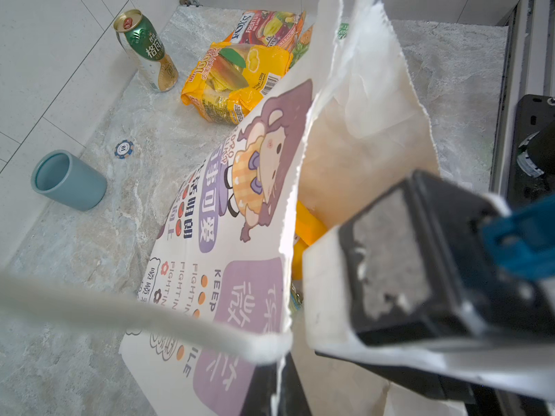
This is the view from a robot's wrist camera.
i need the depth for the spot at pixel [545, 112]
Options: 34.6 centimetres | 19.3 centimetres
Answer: 34.6 centimetres
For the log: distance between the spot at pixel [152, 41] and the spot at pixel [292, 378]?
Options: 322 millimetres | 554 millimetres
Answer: 554 millimetres
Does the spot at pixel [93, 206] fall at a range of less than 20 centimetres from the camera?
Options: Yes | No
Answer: No
